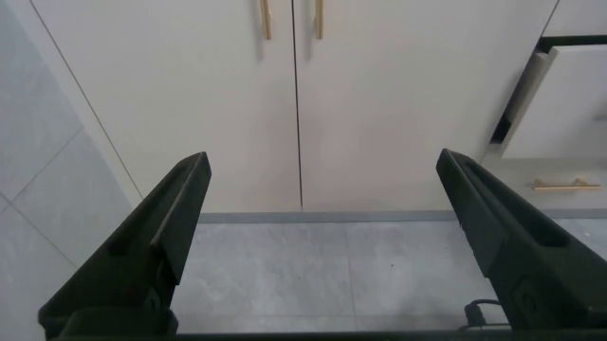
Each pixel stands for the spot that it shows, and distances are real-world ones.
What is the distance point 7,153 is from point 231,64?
0.365 m

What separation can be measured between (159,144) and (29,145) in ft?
0.669

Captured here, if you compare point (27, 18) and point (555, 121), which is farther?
point (555, 121)

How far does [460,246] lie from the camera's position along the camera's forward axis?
82.5cm

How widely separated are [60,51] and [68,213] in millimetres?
292

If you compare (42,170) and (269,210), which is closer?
(42,170)

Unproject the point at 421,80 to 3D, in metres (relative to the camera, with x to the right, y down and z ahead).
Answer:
(0.204, -0.160, 0.526)

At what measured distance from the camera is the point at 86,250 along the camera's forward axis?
63.5 centimetres

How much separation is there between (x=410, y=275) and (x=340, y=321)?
21.5 centimetres

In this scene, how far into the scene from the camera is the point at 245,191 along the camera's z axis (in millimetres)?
734

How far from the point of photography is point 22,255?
0.494m

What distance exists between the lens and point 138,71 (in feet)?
1.701

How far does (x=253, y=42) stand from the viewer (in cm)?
48.2

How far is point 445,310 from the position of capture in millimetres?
715

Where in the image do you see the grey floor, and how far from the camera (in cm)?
[313, 275], 80.0 cm

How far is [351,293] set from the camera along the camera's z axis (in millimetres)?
759

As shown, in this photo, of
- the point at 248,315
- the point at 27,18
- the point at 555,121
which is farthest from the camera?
the point at 248,315

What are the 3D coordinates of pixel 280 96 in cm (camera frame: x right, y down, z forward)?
(-3.9, -14.0, 55.0)
